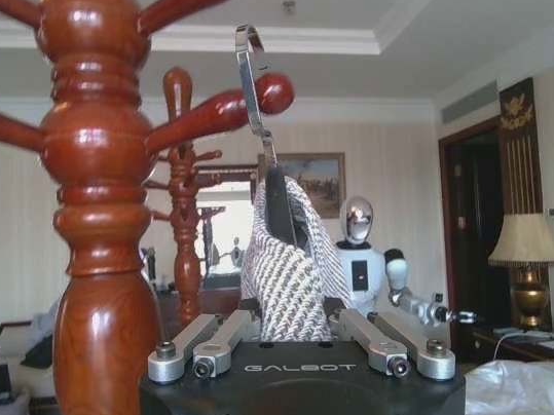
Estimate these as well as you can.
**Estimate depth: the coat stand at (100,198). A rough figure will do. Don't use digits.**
Twenty-nine centimetres

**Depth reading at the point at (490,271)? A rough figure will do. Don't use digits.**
Three hundred seventy-one centimetres

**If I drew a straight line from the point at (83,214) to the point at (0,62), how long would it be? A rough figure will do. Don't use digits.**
Three hundred eleven centimetres

